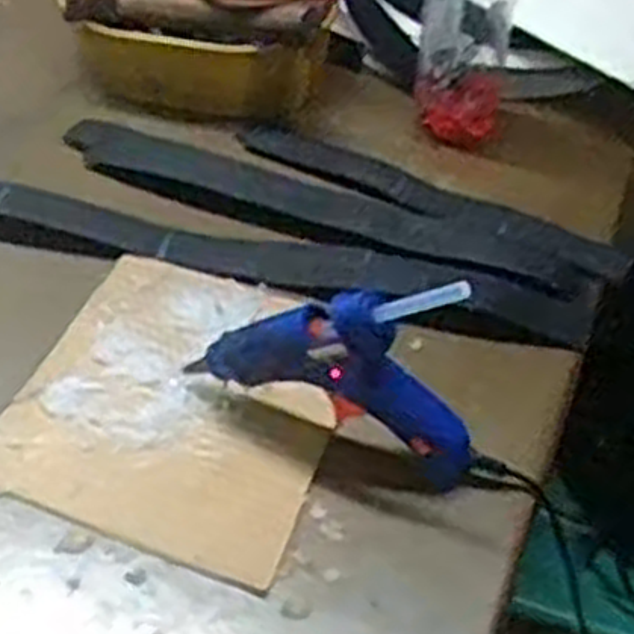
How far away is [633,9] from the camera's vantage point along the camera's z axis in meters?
0.849

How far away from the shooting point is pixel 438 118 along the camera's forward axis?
74.8 cm

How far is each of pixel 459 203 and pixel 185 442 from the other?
0.769ft

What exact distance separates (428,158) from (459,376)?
0.620 feet

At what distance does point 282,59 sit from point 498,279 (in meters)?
0.206

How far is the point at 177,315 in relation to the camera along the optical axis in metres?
0.613

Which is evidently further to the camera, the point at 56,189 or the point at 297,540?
the point at 56,189

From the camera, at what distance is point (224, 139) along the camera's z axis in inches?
28.68

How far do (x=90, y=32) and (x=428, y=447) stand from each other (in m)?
0.372

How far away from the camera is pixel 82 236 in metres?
0.655

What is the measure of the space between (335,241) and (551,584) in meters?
0.315

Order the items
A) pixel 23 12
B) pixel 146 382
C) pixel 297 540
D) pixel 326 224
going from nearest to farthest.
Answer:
1. pixel 297 540
2. pixel 146 382
3. pixel 326 224
4. pixel 23 12

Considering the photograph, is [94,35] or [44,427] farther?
[94,35]

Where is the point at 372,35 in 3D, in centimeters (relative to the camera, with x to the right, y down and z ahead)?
(4.0, -20.0, 79.2)

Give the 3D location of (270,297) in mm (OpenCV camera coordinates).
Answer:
(-26, -11, 624)

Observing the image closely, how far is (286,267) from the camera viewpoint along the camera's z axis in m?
0.644

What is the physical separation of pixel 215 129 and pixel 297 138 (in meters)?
0.054

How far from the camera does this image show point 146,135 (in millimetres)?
720

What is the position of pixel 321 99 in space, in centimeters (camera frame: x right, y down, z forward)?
(0.3, -15.1, 77.3)

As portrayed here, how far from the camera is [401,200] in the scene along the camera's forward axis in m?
0.688

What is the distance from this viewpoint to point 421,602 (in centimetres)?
50.3

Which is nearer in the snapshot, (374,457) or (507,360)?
(374,457)

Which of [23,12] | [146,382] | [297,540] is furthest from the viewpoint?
[23,12]
